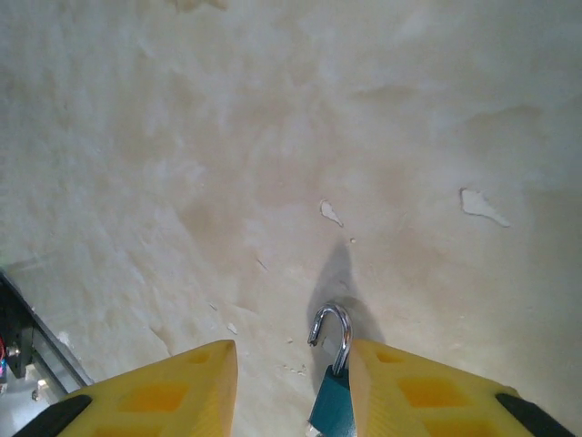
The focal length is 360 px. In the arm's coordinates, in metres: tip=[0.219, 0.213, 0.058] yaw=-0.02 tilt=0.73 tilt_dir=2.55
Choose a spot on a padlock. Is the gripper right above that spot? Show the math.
Padlock: pixel (332, 413)
Where the gripper would land: (372, 309)
Offset right in the image ≈ -0.009 m
Offset up in the image ≈ -0.037 m
Image right, in the arm's axes = (cos(yaw), sin(yaw)) = (cos(-0.02), sin(-0.02)) = (1.000, -0.020)
Image up, in the arm's axes = (-sin(yaw), cos(yaw)) = (0.020, 1.000)
Move = offset right × image right + offset up × image up = -0.009 × (1.000, -0.020) + (-0.037) × (0.020, 1.000) = (-0.010, -0.037) m
Goal = tip + move = (0.219, 0.213) + (-0.010, -0.037) = (0.209, 0.176) m
Distance to move = √((-0.010)² + (-0.037)²) = 0.038 m
Lined up (within 0.02 m)? 0.038 ≥ 0.02, so no
